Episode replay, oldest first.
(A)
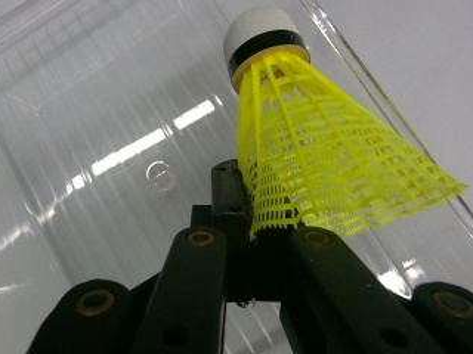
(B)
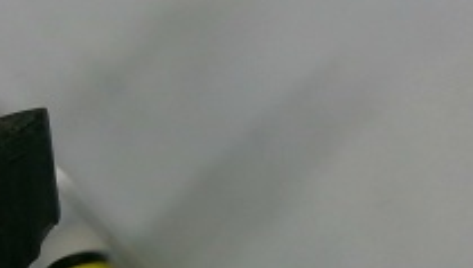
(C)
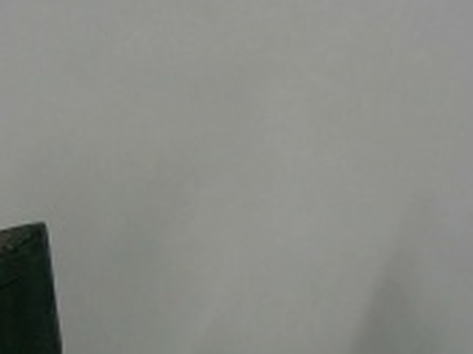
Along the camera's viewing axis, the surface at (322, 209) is 0.171 metres out.
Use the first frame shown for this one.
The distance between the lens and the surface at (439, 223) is 0.165 metres.
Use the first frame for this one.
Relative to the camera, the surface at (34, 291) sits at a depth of 0.170 metres.
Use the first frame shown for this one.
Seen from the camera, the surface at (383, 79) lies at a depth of 0.173 metres.
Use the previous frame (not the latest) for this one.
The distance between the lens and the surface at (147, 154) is 0.244 metres.
